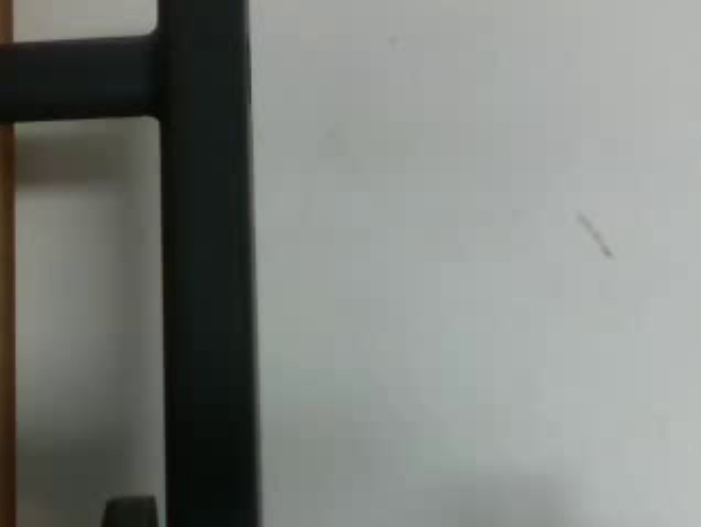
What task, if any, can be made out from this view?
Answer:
No clear task is visible
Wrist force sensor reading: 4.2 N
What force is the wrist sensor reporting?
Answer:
4.2 N
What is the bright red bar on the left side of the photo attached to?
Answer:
The bar is black, not red; a shorter black bar joins it
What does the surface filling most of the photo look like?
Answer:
A plain, pale grey-white surface with faint marks
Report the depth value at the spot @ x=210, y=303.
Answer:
0.211 metres
